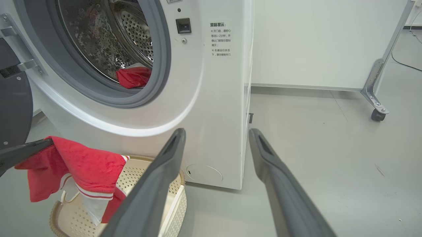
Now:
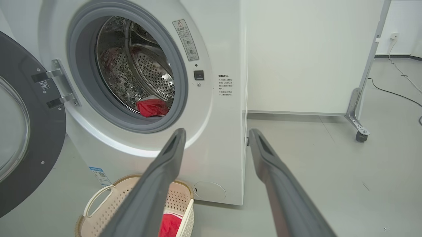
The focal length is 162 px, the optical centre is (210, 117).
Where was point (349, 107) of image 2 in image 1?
[368, 82]
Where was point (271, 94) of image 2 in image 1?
[279, 65]
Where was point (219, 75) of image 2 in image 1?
[211, 24]
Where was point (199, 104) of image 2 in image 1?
[186, 69]
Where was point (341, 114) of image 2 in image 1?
[357, 89]
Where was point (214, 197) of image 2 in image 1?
[209, 180]
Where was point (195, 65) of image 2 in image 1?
[178, 10]
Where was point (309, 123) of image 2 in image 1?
[319, 99]
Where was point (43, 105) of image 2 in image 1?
out of view
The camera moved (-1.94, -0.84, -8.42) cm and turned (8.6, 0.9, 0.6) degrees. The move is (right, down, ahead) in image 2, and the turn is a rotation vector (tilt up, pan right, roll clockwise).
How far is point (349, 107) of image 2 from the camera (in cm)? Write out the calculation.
Same point in image 1: (368, 82)
Lens distortion: too large to triangulate
Estimated depth ~ 81.2 cm
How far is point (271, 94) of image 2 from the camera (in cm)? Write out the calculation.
Same point in image 1: (279, 65)
Lens distortion: small
Corrected for the turn = (279, 65) rotated by (-8.6, -0.9, -0.6) degrees = (273, 90)
Parallax in y = 90 - 94 = -4 px, too small to triangulate
Estimated depth ~ 87.4 cm
